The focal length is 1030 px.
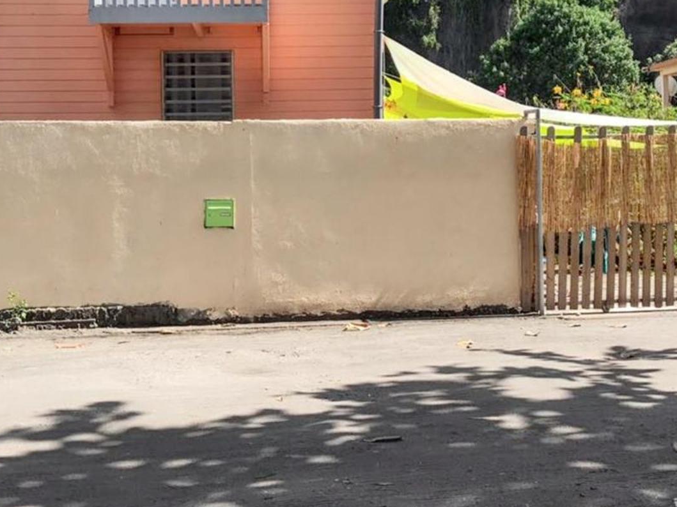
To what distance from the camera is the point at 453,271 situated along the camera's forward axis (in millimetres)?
10416

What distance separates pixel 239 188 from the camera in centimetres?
1012

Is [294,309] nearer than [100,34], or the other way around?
[294,309]

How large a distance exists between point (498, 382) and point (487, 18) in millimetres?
47305

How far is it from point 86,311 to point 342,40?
6036 mm

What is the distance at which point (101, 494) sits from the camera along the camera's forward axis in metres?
4.84

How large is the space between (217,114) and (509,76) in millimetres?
28323

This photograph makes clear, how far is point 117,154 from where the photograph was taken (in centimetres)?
995

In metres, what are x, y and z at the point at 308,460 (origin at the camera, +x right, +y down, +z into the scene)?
(-0.15, 1.06, 5.36)

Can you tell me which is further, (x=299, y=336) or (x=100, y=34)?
(x=100, y=34)

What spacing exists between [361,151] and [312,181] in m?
0.58

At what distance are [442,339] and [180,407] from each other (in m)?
3.29

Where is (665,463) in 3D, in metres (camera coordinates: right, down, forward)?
(1.60, 1.02, 5.15)

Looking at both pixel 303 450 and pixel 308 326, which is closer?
pixel 303 450

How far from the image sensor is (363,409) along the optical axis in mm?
6529

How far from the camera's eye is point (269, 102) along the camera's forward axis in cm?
1437

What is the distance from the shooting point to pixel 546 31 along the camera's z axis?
40279 mm

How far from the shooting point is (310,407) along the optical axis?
6.60 meters

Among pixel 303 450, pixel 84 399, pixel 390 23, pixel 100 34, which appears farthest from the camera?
pixel 390 23

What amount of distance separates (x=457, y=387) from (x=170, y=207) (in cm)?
406

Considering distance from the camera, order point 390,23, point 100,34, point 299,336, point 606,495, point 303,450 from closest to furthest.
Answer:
point 606,495, point 303,450, point 299,336, point 100,34, point 390,23

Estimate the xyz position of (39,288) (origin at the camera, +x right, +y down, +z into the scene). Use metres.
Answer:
(-2.90, 0.33, 9.99)

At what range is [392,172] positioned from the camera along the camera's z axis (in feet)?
33.7
